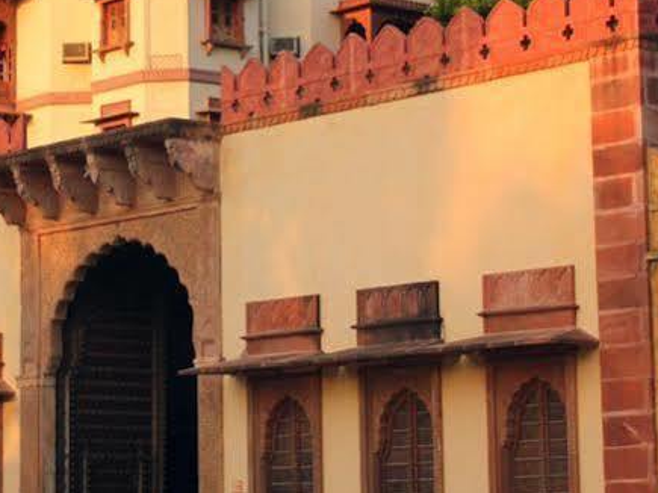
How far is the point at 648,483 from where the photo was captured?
51.8 ft

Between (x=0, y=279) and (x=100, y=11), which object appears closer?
(x=0, y=279)

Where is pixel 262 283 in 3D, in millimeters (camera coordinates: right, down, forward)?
(-557, 309, 19100)

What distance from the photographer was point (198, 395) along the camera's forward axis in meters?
19.8

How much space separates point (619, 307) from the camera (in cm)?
1602

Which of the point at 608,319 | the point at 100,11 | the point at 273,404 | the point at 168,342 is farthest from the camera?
the point at 100,11

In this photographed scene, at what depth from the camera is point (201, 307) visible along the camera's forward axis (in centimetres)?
1963

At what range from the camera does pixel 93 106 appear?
48.8 m

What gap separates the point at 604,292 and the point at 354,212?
2827 millimetres

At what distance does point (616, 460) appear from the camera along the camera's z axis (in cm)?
1600

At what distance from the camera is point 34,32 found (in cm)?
5087

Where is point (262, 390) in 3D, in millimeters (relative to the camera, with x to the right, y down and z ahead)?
(-557, 1204, 19118)

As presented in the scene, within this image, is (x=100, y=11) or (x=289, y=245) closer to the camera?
(x=289, y=245)

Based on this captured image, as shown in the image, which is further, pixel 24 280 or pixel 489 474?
pixel 24 280

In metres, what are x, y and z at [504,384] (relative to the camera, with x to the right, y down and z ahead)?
(1.29, 1.02, 16.97)

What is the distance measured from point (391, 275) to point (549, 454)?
208 centimetres

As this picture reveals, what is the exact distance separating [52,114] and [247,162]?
102 feet

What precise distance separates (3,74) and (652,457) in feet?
123

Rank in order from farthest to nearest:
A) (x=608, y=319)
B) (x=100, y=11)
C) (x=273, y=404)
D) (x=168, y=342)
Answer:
(x=100, y=11) → (x=168, y=342) → (x=273, y=404) → (x=608, y=319)

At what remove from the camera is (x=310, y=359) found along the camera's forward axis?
1813 cm

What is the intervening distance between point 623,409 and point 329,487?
3295mm

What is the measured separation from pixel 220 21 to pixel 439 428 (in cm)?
3050

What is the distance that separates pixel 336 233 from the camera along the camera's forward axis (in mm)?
18437
